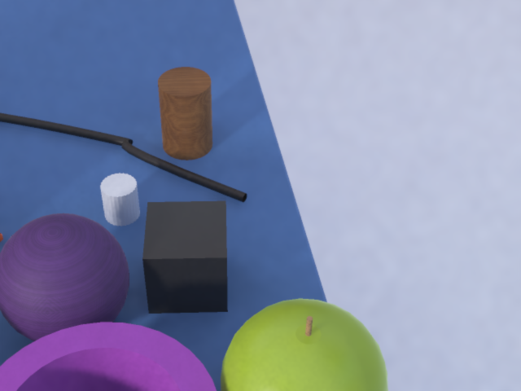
(1) What's the depth of the cylinder at 186,112 in this frame? In mm, please.
Solution: 504 mm
(2) The ball at 61,275 or the cap at 120,199, farther from camera?
Solution: the cap
(3) The cube at 186,257 — depth? In mm, please.
Solution: 406 mm
(4) How much farther from the camera is pixel 271,292 than pixel 32,333? In mm, please.
Solution: 62 mm
(5) Of pixel 343,176 and pixel 165,323, which has the smaller depth?
Solution: pixel 165,323
